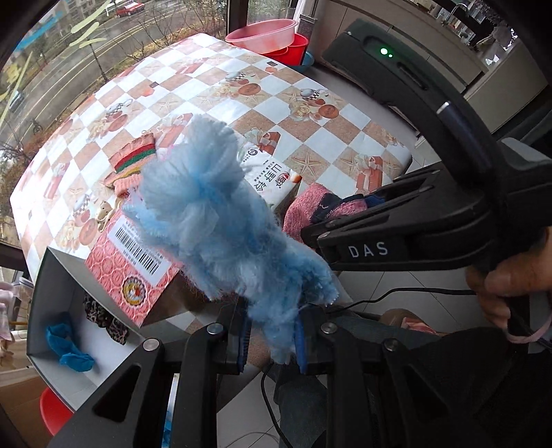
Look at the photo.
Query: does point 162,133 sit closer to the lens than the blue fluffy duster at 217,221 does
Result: No.
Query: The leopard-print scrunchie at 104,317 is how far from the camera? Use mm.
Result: 211 mm.
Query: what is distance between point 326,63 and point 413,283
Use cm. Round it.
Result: 159 cm.
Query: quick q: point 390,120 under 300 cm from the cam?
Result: Yes.
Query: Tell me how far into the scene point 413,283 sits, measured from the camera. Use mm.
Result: 927 mm.
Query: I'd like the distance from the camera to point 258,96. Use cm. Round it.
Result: 38 cm.
